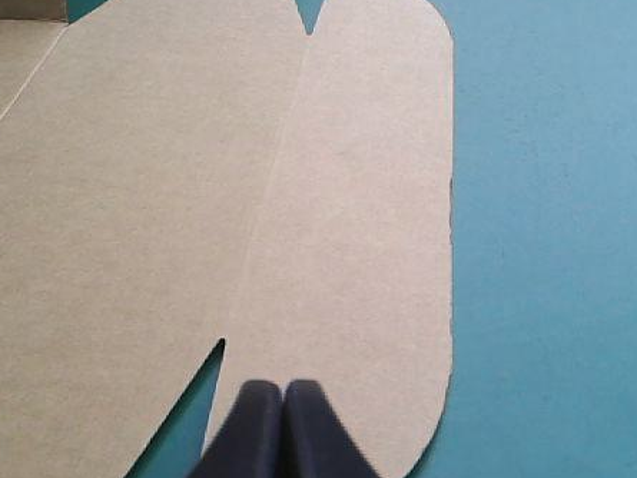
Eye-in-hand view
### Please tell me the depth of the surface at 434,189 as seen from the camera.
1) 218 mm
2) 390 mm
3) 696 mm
2) 390 mm

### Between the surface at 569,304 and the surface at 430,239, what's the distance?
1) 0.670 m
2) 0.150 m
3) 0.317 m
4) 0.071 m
4) 0.071 m

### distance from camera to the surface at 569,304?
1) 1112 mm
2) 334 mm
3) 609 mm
2) 334 mm

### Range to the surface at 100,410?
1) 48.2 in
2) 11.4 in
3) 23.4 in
2) 11.4 in

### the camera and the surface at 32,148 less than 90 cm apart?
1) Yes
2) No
1) Yes

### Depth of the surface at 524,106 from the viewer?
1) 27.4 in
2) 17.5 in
2) 17.5 in

